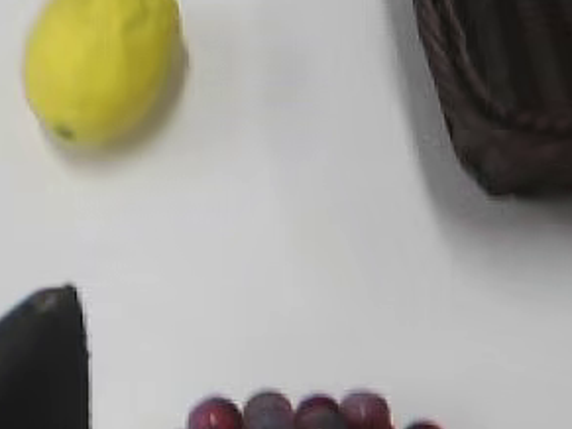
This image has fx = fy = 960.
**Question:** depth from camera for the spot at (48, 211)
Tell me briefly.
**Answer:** Looks like 14.2 inches.

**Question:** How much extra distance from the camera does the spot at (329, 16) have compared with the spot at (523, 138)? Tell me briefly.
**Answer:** Just about 2.7 inches.

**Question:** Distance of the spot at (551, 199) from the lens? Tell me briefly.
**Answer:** Somewhere near 15.0 inches.

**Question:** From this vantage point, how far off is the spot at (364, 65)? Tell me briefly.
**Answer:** 15.3 inches, roughly.

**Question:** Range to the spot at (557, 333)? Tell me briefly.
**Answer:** The depth is 14.2 inches.

